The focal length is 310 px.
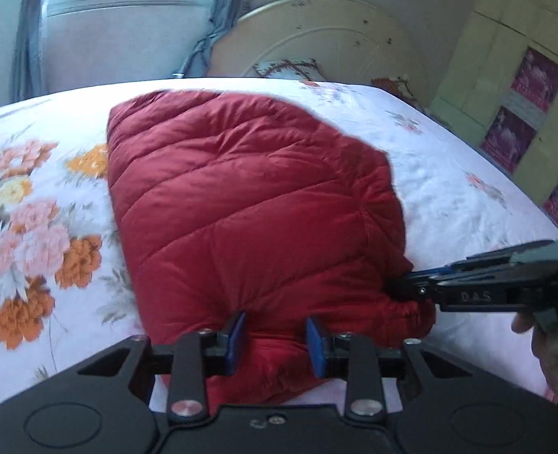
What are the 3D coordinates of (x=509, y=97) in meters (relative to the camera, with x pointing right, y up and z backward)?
(1.630, 0.955, -1.547)

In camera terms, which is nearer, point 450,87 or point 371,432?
point 371,432

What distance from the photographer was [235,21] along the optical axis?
116.6 cm

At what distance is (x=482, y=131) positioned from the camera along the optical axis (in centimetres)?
181.3

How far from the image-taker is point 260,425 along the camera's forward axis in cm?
5.6

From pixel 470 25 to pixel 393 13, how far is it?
76.5 centimetres

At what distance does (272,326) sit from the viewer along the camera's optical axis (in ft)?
0.511

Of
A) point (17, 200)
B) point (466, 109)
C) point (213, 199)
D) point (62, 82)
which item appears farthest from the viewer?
point (466, 109)

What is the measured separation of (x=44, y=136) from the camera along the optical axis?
1.092 feet

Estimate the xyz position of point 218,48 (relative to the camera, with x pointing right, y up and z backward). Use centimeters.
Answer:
(-28.0, 85.0, -124.3)

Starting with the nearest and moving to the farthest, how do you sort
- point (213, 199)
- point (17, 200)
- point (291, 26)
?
point (213, 199)
point (17, 200)
point (291, 26)

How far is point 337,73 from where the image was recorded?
1.642 metres

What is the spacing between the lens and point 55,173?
0.280 metres

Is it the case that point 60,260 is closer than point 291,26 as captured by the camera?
Yes

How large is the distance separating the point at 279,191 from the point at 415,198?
286 millimetres

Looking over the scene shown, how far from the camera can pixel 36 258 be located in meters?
0.196

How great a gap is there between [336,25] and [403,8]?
548 millimetres

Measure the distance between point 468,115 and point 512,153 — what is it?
45.1 cm

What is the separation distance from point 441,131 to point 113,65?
4.389ft

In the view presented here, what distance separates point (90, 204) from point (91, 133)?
6.44 inches

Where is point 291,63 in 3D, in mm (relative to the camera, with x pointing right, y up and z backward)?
(68, 864, -1433)

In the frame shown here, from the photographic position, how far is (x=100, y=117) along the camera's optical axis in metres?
0.386

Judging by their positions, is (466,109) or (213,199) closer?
(213,199)
